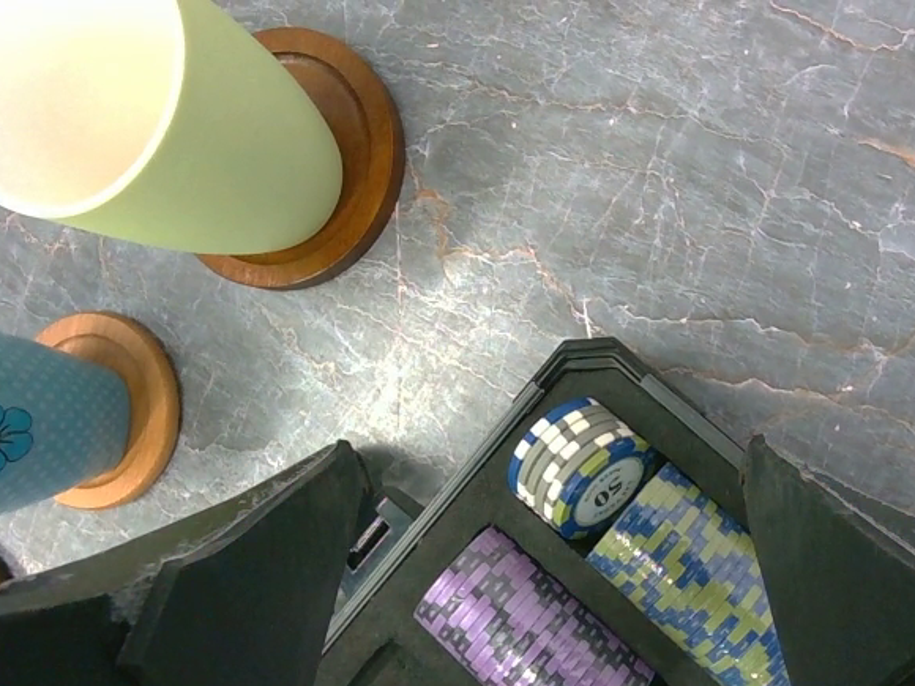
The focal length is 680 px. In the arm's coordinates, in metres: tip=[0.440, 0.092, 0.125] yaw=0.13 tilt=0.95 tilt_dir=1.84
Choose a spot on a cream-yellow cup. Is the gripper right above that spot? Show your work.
Cream-yellow cup: at (125, 122)
Going straight down, the gripper lands at: (584, 445)
Offset right in the image ≈ -0.152 m
Offset up in the image ≈ 0.105 m
Image right, in the arm's axes = (cos(yaw), sin(yaw)) = (cos(0.13), sin(0.13)) = (0.992, 0.130)
Image up, in the arm's axes = (-sin(yaw), cos(yaw)) = (-0.130, 0.992)
Move = offset right * image right + offset up * image up = -0.152 * (0.992, 0.130) + 0.105 * (-0.130, 0.992) = (-0.164, 0.084) m
Target = tip + move = (0.440, 0.092) + (-0.164, 0.084) = (0.276, 0.176) m
Length of the move = sqrt((-0.164)^2 + 0.084^2) = 0.184 m
Lined up (within 0.02 m)? 0.184 >= 0.02, so no
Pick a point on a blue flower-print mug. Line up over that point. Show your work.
Blue flower-print mug: at (10, 410)
Going straight down, the gripper lands at: (584, 445)
Offset right in the image ≈ -0.202 m
Offset up in the image ≈ 0.009 m
Image right, in the arm's axes = (cos(yaw), sin(yaw)) = (cos(0.13), sin(0.13)) = (0.992, 0.130)
Image up, in the arm's axes = (-sin(yaw), cos(yaw)) = (-0.130, 0.992)
Move = offset right * image right + offset up * image up = -0.202 * (0.992, 0.130) + 0.009 * (-0.130, 0.992) = (-0.202, -0.017) m
Target = tip + move = (0.440, 0.092) + (-0.202, -0.017) = (0.238, 0.075) m
Length of the move = sqrt((-0.202)^2 + (-0.017)^2) = 0.203 m
Lined up before moving (within 0.02 m)? 0.203 >= 0.02, so no
